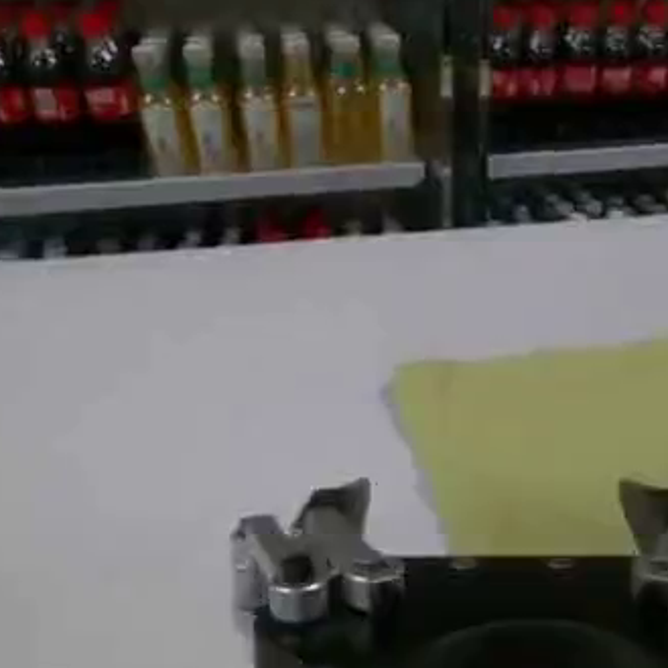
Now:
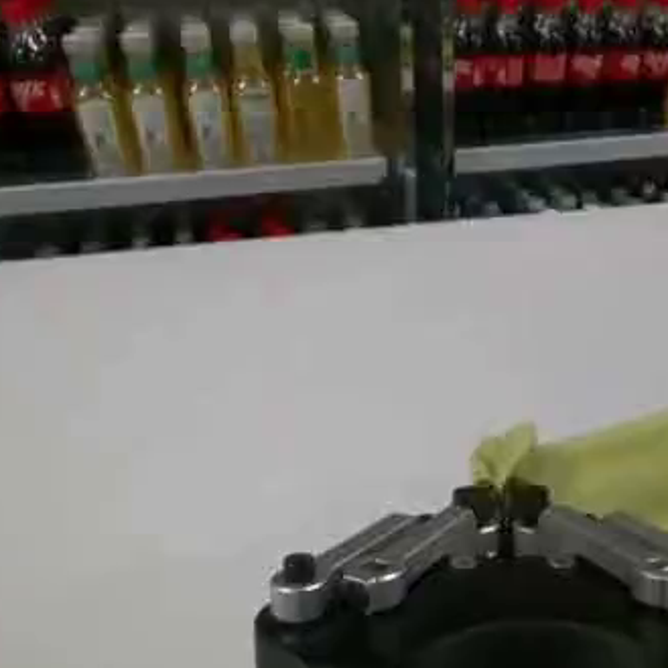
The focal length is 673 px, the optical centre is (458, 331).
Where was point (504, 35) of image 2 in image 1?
[537, 48]
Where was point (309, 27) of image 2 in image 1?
[355, 40]
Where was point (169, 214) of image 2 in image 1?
[221, 211]
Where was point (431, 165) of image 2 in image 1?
[466, 170]
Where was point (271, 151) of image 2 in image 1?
[316, 155]
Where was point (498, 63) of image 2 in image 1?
[531, 75]
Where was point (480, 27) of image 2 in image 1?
[515, 40]
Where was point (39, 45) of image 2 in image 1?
[111, 56]
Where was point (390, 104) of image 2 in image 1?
[429, 112]
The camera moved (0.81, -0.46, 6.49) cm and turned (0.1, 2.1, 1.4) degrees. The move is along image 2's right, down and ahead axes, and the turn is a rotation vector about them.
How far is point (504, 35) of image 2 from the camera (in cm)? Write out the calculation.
Match in image 1: (537, 48)
Lens distortion: small
Corrected for the turn = (537, 48) rotated by (-0.1, -2.1, -1.4) degrees = (505, 49)
Shift in y = 49 - 35 = 14 px
Pixels from centre = 49 - 331 = -282 px
Depth = (focal length * move down - pixels from centre * move ahead) / shift = (673 * (-0.46) - (-282) * 6.49) / 14 = (-309.58 - (-1830.18)) / 14 = 1520.6 / 14 = 108.6 cm
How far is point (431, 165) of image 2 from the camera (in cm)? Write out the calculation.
Match in image 1: (466, 170)
Lens distortion: small
Corrected for the turn = (466, 170) rotated by (-0.1, -2.1, -1.4) degrees = (437, 171)
Shift in x = 437 - 431 = 6 px, too small to triangulate
Depth: about 101.1 cm
